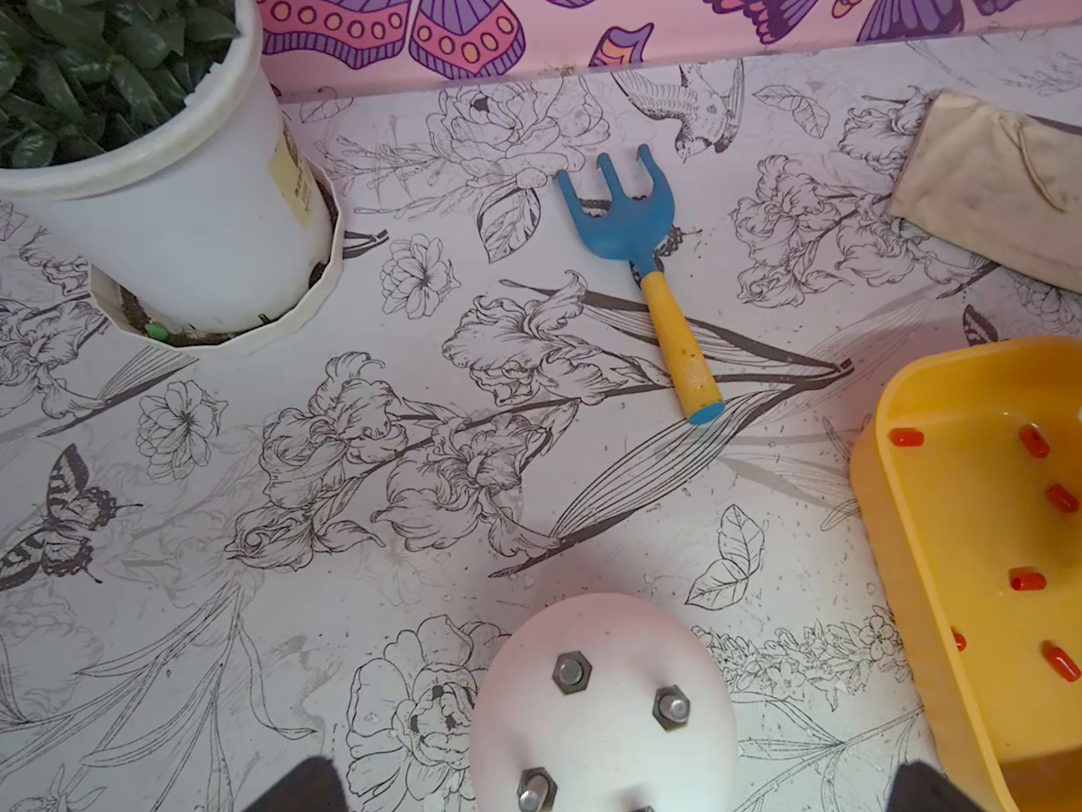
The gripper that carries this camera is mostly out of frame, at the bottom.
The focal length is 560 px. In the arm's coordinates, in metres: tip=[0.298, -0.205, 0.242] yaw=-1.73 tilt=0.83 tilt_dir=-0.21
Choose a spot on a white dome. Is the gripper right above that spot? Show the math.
White dome: pixel (614, 739)
Going straight down, the gripper lands at: (601, 746)
Error right in the image: about 0.005 m
Error up in the image: about 0.002 m
Image right, in the arm's axes = (cos(yaw), sin(yaw)) = (cos(-1.73), sin(-1.73)) = (-0.159, -0.987)
Image up, in the arm's axes = (-sin(yaw), cos(yaw)) = (0.987, -0.159)
Move = error right * image right + error up * image up = 0.005 * (-0.159, -0.987) + 0.002 * (0.987, -0.159) = (0.001, -0.005) m
Goal = tip + move = (0.298, -0.205) + (0.001, -0.005) = (0.299, -0.210) m
Distance to move = sqrt(0.001^2 + (-0.005)^2) = 0.005 m
Lined up (within 0.02 m)? 0.005 < 0.02, so yes
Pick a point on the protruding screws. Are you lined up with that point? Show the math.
Protruding screws: pixel (572, 673)
Going straight down, the gripper lands at: (601, 746)
Error right in the image: about -0.011 m
Error up in the image: about 0.024 m
Image right, in the arm's axes = (cos(yaw), sin(yaw)) = (cos(-1.73), sin(-1.73)) = (-0.159, -0.987)
Image up, in the arm's axes = (-sin(yaw), cos(yaw)) = (0.987, -0.159)
Move = error right * image right + error up * image up = -0.011 * (-0.159, -0.987) + 0.024 * (0.987, -0.159) = (0.025, 0.007) m
Goal = tip + move = (0.298, -0.205) + (0.025, 0.007) = (0.323, -0.198) m
Distance to move = sqrt(0.025^2 + 0.007^2) = 0.026 m
Lined up (within 0.02 m)? 0.026 >= 0.02, so no
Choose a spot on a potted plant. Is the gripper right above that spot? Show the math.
Potted plant: pixel (175, 203)
Going straight down, the gripper lands at: (601, 746)
Error right in the image: about -0.212 m
Error up in the image: about 0.229 m
Image right, in the arm's axes = (cos(yaw), sin(yaw)) = (cos(-1.73), sin(-1.73)) = (-0.159, -0.987)
Image up, in the arm's axes = (-sin(yaw), cos(yaw)) = (0.987, -0.159)
Move = error right * image right + error up * image up = -0.212 * (-0.159, -0.987) + 0.229 * (0.987, -0.159) = (0.260, 0.173) m
Goal = tip + move = (0.298, -0.205) + (0.260, 0.173) = (0.558, -0.032) m
Distance to move = sqrt(0.260^2 + 0.173^2) = 0.312 m
Lined up (within 0.02 m)? 0.312 >= 0.02, so no
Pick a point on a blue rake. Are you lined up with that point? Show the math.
Blue rake: pixel (653, 270)
Going straight down, the gripper lands at: (601, 746)
Error right in the image: about 0.036 m
Error up in the image: about 0.274 m
Image right, in the arm's axes = (cos(yaw), sin(yaw)) = (cos(-1.73), sin(-1.73)) = (-0.159, -0.987)
Image up, in the arm's axes = (-sin(yaw), cos(yaw)) = (0.987, -0.159)
Move = error right * image right + error up * image up = 0.036 * (-0.159, -0.987) + 0.274 * (0.987, -0.159) = (0.265, -0.079) m
Goal = tip + move = (0.298, -0.205) + (0.265, -0.079) = (0.563, -0.284) m
Distance to move = sqrt(0.265^2 + (-0.079)^2) = 0.277 m
Lined up (within 0.02 m)? 0.277 >= 0.02, so no
